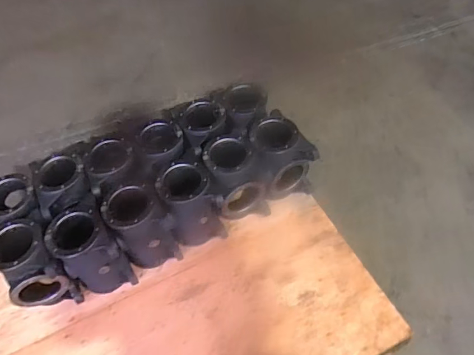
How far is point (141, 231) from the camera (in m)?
1.227
